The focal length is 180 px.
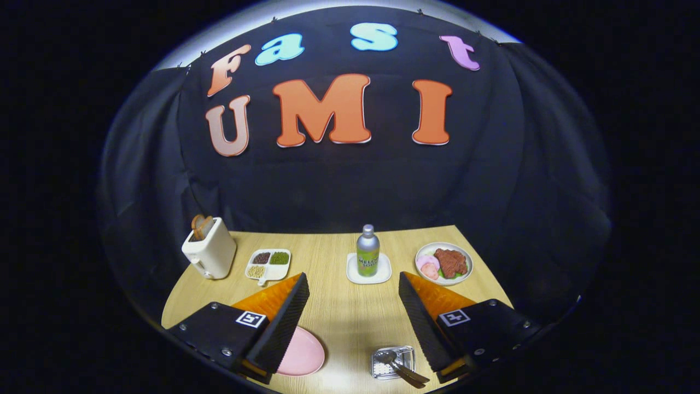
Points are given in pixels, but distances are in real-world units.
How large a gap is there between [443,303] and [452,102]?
75.0 centimetres

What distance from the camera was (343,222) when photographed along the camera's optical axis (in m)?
0.78

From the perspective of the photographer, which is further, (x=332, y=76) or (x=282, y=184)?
(x=282, y=184)

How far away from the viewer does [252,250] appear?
58.7 centimetres

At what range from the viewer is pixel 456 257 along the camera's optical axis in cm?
46.9

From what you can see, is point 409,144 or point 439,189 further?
point 439,189

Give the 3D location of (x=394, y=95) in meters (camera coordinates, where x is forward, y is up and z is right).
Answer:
(0.511, 0.442, 0.140)

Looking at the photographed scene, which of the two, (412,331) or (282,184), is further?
(282,184)

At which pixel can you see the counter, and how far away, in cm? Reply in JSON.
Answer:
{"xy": [339, 312], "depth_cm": 37.0}

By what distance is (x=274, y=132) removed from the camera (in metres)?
0.58

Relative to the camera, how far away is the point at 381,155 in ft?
2.08

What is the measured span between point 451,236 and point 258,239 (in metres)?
0.77

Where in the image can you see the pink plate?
(303,353)

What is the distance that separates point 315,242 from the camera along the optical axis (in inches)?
25.49

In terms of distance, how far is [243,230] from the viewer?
2.792ft

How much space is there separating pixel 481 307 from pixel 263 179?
0.80 meters

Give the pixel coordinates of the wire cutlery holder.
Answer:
[392,363]

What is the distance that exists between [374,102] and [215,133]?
2.310ft

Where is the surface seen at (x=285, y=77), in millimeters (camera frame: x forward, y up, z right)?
(462, 538, -254)

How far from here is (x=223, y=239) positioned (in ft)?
1.63
